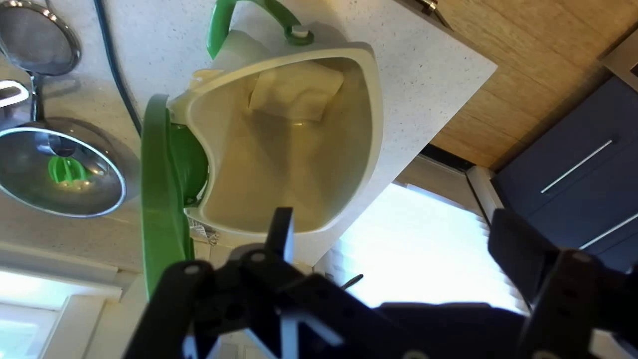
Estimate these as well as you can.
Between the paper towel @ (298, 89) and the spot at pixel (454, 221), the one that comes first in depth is the paper towel @ (298, 89).
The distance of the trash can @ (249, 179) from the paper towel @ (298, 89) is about 160 millimeters.
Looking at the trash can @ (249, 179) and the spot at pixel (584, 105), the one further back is the spot at pixel (584, 105).
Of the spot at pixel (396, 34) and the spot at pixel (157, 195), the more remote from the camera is the spot at pixel (396, 34).
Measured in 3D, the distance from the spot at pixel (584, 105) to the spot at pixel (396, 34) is 1506 millimeters.
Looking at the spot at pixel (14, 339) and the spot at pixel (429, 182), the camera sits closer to the spot at pixel (14, 339).
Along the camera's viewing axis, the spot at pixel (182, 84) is 565 millimeters out.
